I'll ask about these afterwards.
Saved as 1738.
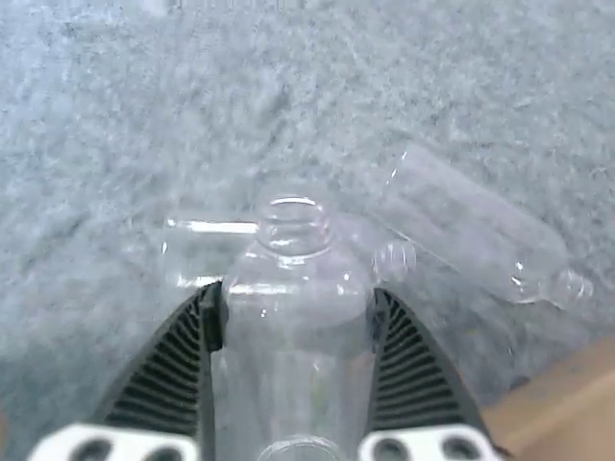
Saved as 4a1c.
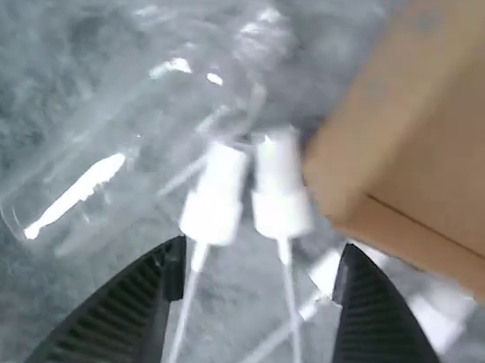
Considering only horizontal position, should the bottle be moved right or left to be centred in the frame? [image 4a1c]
Right
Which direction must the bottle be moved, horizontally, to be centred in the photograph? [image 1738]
Left
